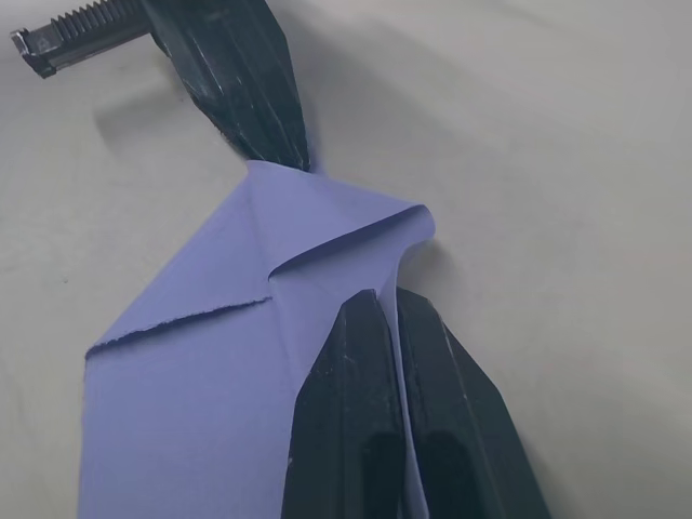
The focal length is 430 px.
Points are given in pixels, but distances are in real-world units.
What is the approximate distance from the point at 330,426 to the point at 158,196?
10.7 centimetres

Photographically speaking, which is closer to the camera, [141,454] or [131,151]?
[141,454]

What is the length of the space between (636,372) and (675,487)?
2.2cm

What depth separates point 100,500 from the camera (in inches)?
3.33

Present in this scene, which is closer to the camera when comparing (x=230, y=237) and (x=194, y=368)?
(x=194, y=368)

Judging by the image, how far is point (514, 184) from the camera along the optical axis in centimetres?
12.3

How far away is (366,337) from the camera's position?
0.240ft

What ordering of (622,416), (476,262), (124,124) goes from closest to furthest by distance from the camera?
(622,416), (476,262), (124,124)

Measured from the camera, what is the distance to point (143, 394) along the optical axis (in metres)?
0.095

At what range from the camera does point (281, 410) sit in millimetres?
89

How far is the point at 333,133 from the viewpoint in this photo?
0.470ft

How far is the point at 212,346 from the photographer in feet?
0.324

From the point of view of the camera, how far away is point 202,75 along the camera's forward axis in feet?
0.410

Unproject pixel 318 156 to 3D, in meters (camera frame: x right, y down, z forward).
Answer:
(-0.009, -0.033, 0.138)

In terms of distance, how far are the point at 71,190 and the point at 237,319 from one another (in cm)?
8.8

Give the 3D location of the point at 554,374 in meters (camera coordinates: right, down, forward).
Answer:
(0.046, 0.026, 0.092)

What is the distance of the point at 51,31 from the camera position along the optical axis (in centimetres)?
13.9

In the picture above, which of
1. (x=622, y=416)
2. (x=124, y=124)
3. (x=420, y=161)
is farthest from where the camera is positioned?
(x=124, y=124)

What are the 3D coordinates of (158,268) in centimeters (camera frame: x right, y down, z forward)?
(-5.4, 0.4, 12.2)

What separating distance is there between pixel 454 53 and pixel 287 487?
162 millimetres

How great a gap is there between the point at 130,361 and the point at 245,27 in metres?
0.098

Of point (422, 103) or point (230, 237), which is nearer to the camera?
point (230, 237)

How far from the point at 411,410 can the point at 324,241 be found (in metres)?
0.054
